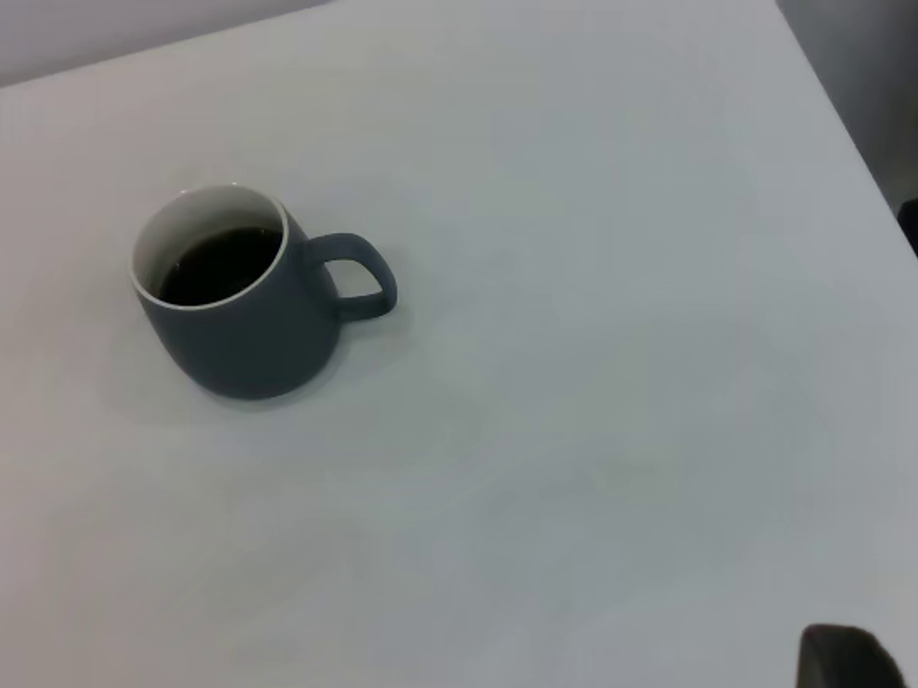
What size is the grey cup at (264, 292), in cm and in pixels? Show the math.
Actual size: about 11.4 cm
Opposite edges: (180, 196), (327, 364)
Apparent size = sqrt((327 - 180)^2 + (364 - 196)^2) = 223 px
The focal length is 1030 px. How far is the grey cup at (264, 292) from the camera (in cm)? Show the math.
Depth = focal length * actual size / apparent size = 1030 * 11.4 / 223 = 52.7 cm
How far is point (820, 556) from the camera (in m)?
0.495
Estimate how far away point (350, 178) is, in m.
0.638
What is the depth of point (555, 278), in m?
0.589
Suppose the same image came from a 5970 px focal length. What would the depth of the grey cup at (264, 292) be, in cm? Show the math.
Depth = focal length * actual size / apparent size = 5970 * 11.4 / 223 = 305.2 cm
